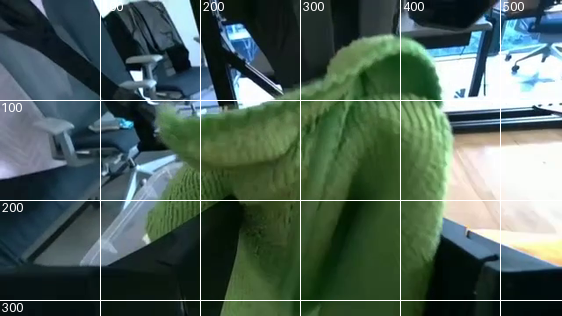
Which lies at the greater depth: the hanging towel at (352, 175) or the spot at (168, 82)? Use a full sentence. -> Between the hanging towel at (352, 175) and the spot at (168, 82), the object deeper in the scene is the spot at (168, 82).
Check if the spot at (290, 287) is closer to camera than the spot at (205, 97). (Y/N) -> Y
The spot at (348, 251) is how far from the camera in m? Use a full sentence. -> In this image, the depth of the spot at (348, 251) is roughly 0.079 m.
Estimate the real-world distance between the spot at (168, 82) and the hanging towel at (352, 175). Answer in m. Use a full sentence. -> A string stretched from the spot at (168, 82) to the hanging towel at (352, 175) would measure 2.784 m.
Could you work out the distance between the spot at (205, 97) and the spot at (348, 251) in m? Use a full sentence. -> The segment joining the spot at (205, 97) and the spot at (348, 251) has a length of 2.709 m.
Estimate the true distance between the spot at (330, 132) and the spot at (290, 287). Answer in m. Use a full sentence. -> The spot at (330, 132) and the spot at (290, 287) sit about 0.050 m from each other.
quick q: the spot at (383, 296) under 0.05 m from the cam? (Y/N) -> N
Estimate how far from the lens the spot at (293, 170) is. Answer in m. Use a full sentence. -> The spot at (293, 170) lies at roughly 0.076 m from the camera.
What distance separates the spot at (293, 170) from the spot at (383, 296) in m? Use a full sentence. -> The straight-line distance between the spot at (293, 170) and the spot at (383, 296) is 0.040 m.
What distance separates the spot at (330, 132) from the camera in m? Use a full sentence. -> Relative to the camera, the spot at (330, 132) sits at a depth of 0.073 m.
